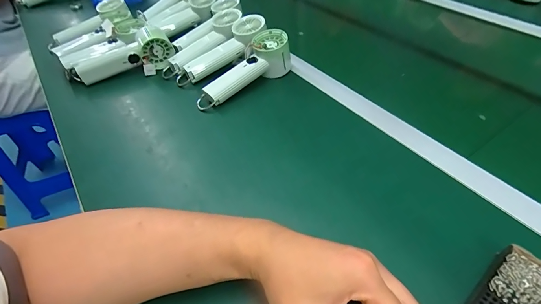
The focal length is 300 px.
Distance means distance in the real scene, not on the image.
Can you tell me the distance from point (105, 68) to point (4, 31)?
641mm

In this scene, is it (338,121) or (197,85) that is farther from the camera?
(197,85)

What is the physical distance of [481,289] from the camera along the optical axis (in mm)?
277

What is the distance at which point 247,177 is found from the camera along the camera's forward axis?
16.46 inches

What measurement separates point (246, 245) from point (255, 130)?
0.229 metres

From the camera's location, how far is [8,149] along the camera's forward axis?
1.228m

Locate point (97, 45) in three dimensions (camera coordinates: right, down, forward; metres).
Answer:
(-0.349, -0.215, 0.604)

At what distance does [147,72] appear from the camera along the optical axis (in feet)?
1.894

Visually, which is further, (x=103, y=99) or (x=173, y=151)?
(x=103, y=99)

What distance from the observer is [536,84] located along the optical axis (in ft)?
3.372

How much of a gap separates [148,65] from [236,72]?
0.604 feet

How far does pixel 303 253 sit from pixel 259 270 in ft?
0.130

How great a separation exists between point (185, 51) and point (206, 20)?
0.107 m

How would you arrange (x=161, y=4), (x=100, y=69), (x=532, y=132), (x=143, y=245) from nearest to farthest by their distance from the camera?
(x=143, y=245) < (x=532, y=132) < (x=100, y=69) < (x=161, y=4)

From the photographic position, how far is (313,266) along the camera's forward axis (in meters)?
0.228

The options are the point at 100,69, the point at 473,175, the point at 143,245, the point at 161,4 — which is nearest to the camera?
the point at 143,245

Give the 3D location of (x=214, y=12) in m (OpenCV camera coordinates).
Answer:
(-0.119, -0.294, 0.631)

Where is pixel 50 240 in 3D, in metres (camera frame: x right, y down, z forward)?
(-0.195, 0.078, 0.265)

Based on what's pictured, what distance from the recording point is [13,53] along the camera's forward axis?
899 millimetres

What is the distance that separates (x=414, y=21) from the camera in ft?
3.085

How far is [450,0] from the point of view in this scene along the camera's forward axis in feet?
2.700

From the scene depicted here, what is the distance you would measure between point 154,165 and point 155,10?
47.8 centimetres

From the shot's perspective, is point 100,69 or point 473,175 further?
point 100,69
